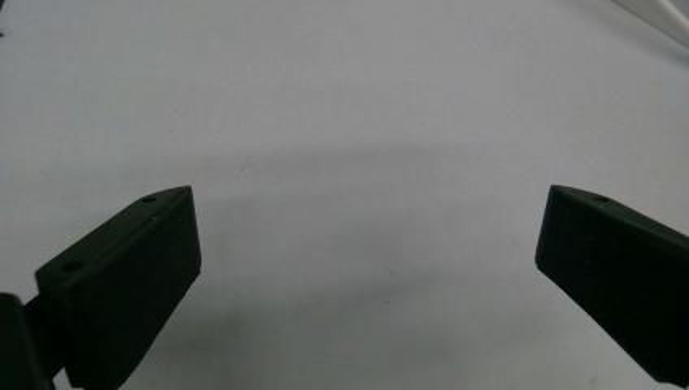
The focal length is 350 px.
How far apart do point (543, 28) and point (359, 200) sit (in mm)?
161

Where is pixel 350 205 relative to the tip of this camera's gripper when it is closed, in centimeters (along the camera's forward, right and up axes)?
(2.3, -0.8, -0.2)

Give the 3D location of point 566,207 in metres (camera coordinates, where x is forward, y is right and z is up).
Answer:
(0.086, 0.054, -0.003)

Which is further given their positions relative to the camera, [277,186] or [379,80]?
[379,80]

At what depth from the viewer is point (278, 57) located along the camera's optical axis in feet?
0.53

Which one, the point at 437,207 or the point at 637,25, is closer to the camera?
the point at 437,207

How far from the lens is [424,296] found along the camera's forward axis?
0.12 metres

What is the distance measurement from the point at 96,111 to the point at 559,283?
167 millimetres

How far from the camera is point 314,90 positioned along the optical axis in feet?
0.51

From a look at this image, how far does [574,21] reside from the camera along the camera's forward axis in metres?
0.21

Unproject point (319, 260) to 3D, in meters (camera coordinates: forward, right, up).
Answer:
(0.124, -0.009, -0.023)

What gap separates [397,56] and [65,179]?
0.485 feet

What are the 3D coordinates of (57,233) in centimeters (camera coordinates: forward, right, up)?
(11.4, -9.4, -1.2)

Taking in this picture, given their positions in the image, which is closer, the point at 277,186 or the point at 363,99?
the point at 277,186

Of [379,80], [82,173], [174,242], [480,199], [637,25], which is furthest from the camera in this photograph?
[637,25]

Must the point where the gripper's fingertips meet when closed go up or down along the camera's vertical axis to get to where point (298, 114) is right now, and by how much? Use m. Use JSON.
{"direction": "up", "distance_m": 0.036}

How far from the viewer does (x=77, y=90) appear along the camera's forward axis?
0.451ft

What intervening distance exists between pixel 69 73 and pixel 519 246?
19.2 centimetres

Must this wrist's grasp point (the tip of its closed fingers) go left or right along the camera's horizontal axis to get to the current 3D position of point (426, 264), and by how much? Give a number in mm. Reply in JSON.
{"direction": "right", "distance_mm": 20}

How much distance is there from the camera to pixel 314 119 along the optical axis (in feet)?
0.49

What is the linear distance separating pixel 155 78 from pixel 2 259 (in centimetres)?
8.2

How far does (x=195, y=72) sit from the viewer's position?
151mm

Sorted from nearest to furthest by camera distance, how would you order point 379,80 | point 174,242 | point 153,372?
point 174,242 < point 153,372 < point 379,80

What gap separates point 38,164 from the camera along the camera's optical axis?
12.2cm

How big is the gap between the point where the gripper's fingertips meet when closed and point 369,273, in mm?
29

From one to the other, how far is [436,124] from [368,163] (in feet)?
0.13

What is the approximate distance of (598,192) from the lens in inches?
6.13
